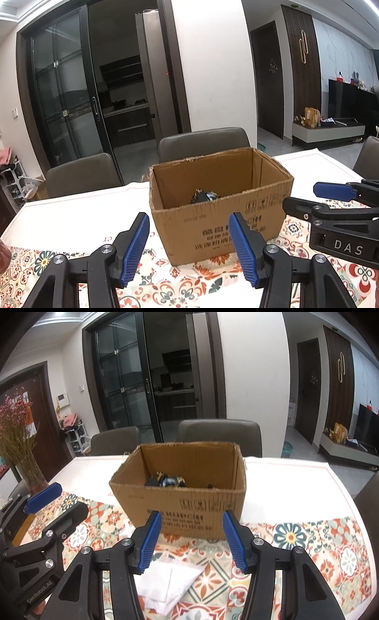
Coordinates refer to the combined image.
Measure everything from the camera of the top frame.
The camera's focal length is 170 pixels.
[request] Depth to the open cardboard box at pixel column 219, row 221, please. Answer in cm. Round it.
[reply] I'd estimate 24 cm.
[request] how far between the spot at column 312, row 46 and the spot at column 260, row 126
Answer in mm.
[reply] They're about 2032 mm apart.
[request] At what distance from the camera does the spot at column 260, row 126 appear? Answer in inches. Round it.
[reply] It's 135 in away.
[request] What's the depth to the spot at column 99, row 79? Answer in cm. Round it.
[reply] It's roughly 290 cm from the lens.
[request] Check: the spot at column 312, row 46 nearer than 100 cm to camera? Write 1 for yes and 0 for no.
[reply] 0
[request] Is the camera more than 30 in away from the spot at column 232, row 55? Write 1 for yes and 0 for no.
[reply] 1
